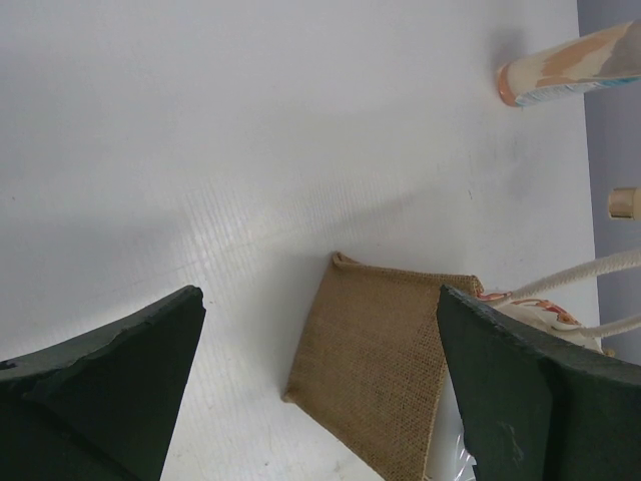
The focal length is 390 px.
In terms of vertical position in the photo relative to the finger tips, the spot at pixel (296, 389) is further down.
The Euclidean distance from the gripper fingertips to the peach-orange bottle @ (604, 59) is 41 cm.
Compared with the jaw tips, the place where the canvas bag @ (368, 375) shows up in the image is lower.
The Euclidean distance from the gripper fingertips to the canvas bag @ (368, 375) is 15 cm.
